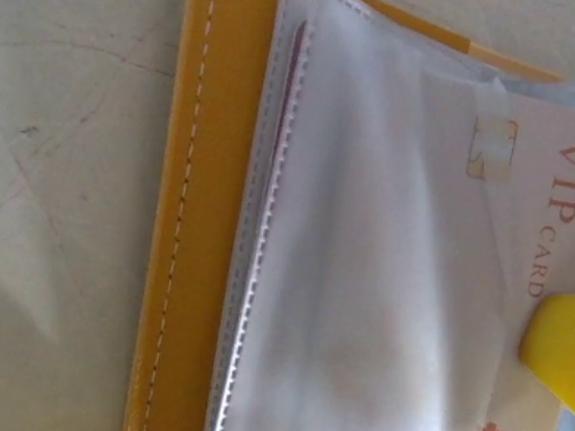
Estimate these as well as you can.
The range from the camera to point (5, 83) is 8.1 centimeters.
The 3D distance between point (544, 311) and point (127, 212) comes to 8.0 centimeters.
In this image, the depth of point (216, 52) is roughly 9.1 centimeters.
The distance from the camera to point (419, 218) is 9.8 centimeters.
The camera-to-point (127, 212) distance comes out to 9.0 centimeters.
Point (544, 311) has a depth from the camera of 11.0 centimeters.
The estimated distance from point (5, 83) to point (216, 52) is 3.0 centimeters.
